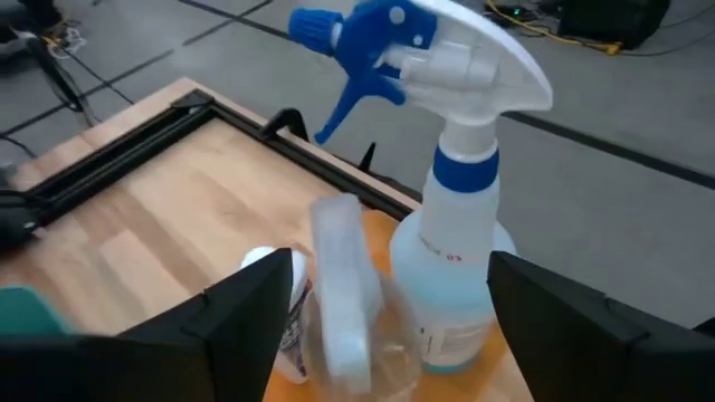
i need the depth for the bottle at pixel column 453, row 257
21.4 centimetres
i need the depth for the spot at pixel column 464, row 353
29.8 centimetres
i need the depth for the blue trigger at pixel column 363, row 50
14.8 centimetres
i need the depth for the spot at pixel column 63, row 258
47.8 centimetres
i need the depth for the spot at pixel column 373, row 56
14.8 centimetres
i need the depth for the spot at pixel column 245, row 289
7.7 centimetres
